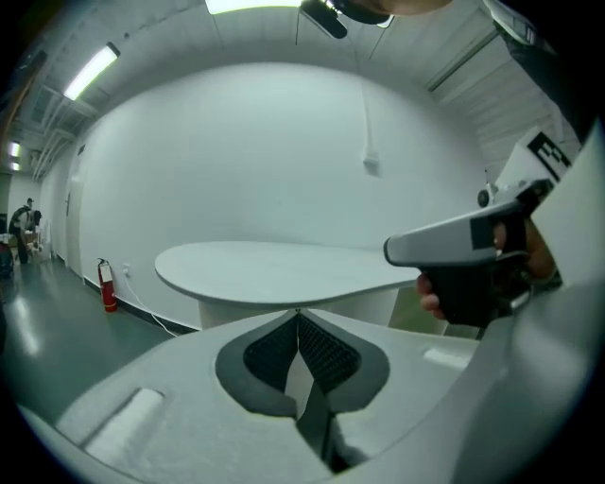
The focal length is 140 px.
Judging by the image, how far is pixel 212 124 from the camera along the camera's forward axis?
0.687 meters

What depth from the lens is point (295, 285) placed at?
0.681 ft

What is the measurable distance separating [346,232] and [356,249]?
0.116 metres

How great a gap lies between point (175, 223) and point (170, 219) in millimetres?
49

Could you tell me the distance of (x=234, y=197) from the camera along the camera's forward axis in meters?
0.745

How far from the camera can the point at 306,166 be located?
760 millimetres

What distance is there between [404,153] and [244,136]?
3.568 ft

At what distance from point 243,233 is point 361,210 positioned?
0.700 m

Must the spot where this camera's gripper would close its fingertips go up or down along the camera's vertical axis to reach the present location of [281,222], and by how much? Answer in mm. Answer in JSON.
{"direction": "up", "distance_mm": 151}

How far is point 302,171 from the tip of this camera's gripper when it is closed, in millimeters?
788

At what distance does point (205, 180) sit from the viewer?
28.40 inches

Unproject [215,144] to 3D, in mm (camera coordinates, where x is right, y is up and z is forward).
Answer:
(-538, 598, 705)

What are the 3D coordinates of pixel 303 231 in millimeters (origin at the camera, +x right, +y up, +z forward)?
(12, 51, 788)

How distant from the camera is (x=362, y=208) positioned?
804mm

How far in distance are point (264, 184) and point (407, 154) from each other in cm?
103.6

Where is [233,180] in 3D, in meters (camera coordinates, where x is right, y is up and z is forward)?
(-0.388, 0.346, 0.737)

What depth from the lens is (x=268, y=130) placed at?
72.5 cm

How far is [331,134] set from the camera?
0.753 metres

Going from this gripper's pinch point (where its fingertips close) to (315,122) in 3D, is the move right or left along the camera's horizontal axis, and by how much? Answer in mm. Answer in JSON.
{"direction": "right", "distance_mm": 76}

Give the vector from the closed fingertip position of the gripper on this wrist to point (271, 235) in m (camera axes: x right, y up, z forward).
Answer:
(-0.174, 0.078, 0.667)

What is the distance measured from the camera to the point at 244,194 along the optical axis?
0.748 m

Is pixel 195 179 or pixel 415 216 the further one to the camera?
pixel 415 216

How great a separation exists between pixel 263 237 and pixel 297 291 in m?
0.629
